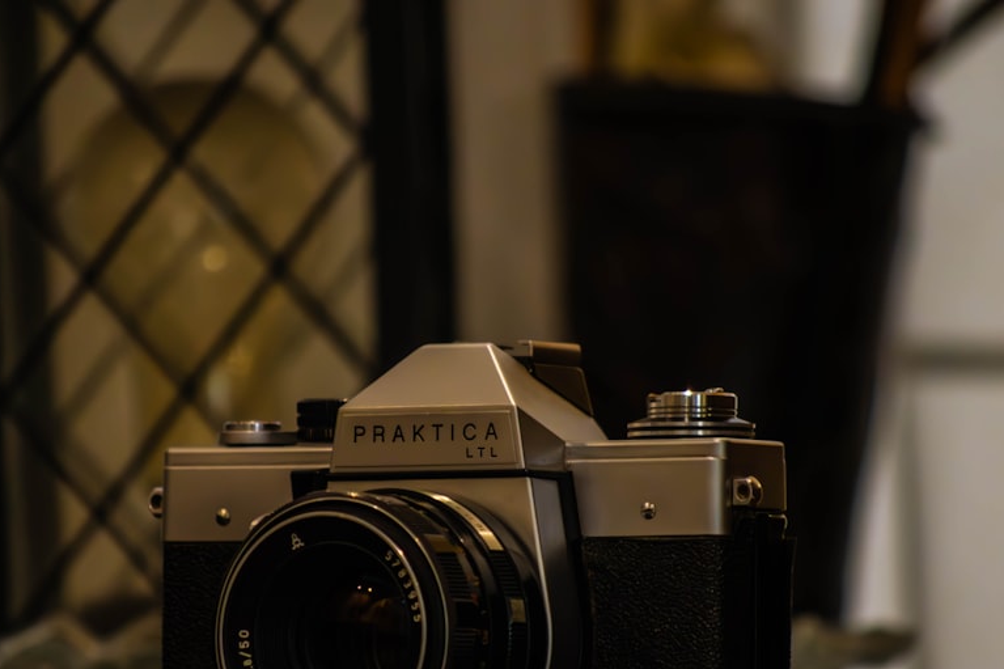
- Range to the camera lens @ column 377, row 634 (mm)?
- 661 mm
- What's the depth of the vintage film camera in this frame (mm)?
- 640 mm
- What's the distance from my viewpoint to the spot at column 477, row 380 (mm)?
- 682 mm
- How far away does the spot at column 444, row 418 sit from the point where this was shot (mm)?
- 678 mm
